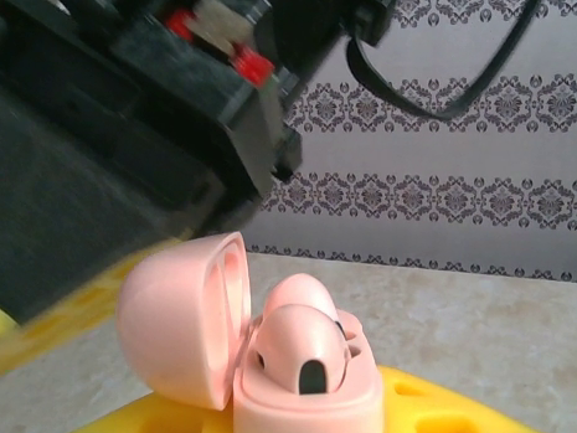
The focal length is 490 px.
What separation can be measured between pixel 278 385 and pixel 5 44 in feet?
0.30

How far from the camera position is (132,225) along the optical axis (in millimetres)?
90

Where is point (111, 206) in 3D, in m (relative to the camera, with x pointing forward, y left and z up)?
(0.091, 0.033, 0.002)

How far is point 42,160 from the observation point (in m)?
0.09

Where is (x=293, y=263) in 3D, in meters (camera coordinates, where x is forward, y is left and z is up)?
(0.709, -0.008, -0.068)

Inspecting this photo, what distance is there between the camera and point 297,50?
0.363ft

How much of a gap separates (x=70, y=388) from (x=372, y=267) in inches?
15.61

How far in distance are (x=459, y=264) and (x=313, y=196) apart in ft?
0.79

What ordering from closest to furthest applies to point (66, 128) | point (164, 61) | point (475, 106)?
point (164, 61) < point (66, 128) < point (475, 106)

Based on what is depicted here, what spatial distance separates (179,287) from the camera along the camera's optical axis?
2.54 inches

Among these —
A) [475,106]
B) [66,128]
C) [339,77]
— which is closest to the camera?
[66,128]

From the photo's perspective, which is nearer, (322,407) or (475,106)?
(322,407)

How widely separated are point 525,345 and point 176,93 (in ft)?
1.70

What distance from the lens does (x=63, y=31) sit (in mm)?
101

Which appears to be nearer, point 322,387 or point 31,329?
point 322,387

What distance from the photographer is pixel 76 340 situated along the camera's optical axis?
606mm

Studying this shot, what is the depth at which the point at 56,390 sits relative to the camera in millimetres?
530

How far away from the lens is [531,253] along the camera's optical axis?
0.66 metres

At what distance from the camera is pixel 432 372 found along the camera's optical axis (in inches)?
18.91

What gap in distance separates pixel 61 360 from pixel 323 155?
0.43 m

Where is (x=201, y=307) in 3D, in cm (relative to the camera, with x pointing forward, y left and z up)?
(6.3, 1.1, -1.2)

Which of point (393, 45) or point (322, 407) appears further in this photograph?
point (393, 45)

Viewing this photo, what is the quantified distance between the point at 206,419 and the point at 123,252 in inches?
1.42
